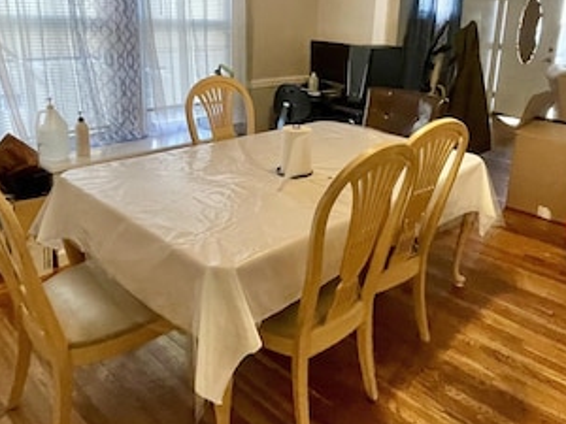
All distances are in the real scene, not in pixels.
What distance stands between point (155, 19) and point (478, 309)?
2480 mm

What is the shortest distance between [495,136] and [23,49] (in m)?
4.74

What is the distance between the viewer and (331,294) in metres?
1.66

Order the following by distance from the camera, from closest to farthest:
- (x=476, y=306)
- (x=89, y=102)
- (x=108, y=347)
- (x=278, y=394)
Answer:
1. (x=108, y=347)
2. (x=278, y=394)
3. (x=476, y=306)
4. (x=89, y=102)

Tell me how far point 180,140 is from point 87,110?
61 cm

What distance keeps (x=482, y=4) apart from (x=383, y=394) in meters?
5.24

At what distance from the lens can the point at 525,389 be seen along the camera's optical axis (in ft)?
6.28

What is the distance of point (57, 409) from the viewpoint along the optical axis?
5.03 ft

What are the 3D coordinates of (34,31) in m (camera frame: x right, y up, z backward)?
(-1.29, 0.97, -2.49)

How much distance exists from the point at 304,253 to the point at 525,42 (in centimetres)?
578

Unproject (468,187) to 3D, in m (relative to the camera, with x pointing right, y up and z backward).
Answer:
(0.86, 0.13, -2.17)

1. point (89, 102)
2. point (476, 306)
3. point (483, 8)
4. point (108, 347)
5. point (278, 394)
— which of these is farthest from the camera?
point (483, 8)

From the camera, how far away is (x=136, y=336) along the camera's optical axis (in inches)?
61.7

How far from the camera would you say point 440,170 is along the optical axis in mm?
1693

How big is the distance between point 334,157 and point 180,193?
0.72m

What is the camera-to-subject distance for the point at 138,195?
1663mm

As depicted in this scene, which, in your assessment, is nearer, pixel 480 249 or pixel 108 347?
pixel 108 347

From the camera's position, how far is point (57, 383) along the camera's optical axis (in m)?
1.50

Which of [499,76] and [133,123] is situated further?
[499,76]

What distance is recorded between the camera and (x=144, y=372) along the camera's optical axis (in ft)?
6.56

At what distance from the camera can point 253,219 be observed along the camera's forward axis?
4.96 feet

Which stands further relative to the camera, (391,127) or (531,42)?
(531,42)

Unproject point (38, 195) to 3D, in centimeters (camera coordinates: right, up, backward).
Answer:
(-118, 11, -246)
